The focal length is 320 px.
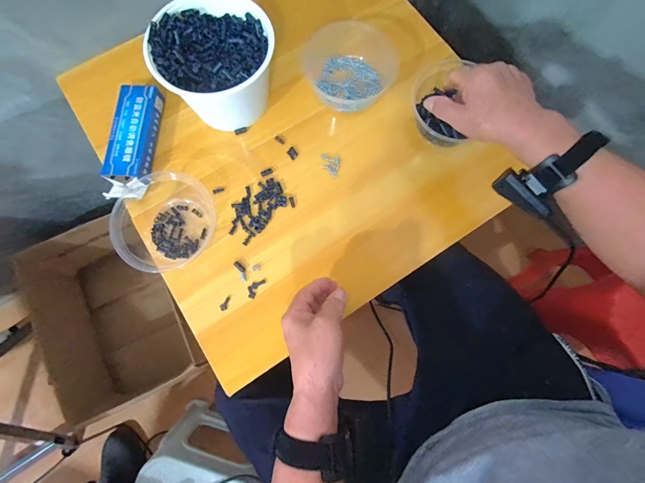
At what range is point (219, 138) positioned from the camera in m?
0.518

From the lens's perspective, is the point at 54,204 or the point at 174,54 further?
the point at 54,204

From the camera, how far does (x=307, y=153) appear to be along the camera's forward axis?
50.3cm

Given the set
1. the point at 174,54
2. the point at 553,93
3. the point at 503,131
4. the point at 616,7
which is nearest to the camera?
the point at 503,131

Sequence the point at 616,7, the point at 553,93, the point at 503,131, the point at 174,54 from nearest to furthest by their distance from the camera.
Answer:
the point at 503,131 → the point at 174,54 → the point at 616,7 → the point at 553,93

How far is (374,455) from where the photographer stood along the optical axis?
439 millimetres

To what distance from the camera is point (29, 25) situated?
464 mm

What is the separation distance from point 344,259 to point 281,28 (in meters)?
0.413

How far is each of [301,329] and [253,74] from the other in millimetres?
337

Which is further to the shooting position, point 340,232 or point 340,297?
point 340,232

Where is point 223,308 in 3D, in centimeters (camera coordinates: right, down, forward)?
(-14.1, 9.5, 45.6)

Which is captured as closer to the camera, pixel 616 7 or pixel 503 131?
pixel 503 131

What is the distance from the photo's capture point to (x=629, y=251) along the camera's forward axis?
0.313 metres

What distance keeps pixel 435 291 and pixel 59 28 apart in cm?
71.1

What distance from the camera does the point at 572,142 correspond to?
1.069ft

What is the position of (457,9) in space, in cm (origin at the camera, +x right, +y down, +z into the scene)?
(33.9, -58.2, 80.8)

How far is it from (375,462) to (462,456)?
0.176 m

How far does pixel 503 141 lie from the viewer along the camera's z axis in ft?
1.190

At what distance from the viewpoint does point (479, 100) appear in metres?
0.364

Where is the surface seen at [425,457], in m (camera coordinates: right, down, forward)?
(0.112, 0.235, 0.350)

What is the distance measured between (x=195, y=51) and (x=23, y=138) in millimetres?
419

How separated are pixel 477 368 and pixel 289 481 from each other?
0.323 meters

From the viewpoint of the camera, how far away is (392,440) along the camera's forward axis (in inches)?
17.72
